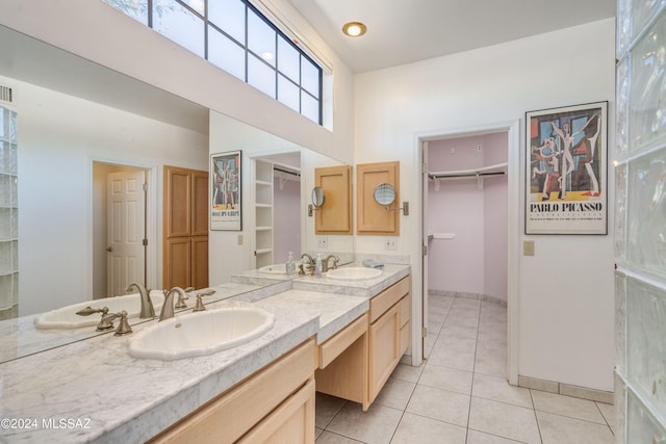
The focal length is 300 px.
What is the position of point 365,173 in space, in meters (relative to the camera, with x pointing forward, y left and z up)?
(2.87, -0.32, 0.47)

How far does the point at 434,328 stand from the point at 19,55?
373 cm

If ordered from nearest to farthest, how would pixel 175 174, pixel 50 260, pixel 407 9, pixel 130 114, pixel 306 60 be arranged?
pixel 50 260
pixel 130 114
pixel 175 174
pixel 407 9
pixel 306 60

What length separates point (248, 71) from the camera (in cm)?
181

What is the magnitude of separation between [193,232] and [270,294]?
2.04 feet

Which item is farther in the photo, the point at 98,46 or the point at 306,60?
the point at 306,60

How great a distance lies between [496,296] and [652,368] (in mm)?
4117

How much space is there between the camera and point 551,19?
2082mm

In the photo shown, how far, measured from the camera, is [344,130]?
278 centimetres

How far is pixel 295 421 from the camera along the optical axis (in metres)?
1.13

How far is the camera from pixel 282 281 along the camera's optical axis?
199cm

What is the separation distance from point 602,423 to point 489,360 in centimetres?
85

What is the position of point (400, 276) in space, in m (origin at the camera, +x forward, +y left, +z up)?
(2.42, -0.55, -0.44)

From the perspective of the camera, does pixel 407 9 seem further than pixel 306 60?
No

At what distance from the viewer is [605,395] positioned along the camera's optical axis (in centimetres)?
208

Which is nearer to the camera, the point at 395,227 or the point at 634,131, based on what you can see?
the point at 634,131

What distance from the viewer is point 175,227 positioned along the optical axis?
1429 millimetres

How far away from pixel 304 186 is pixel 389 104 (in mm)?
1181

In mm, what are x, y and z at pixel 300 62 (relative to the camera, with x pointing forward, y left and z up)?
(2311, 255, 1237)

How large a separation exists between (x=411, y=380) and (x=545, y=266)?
1.35 m

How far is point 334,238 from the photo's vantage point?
269 centimetres

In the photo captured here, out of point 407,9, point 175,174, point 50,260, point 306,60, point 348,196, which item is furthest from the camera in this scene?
point 348,196

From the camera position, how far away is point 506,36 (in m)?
2.29
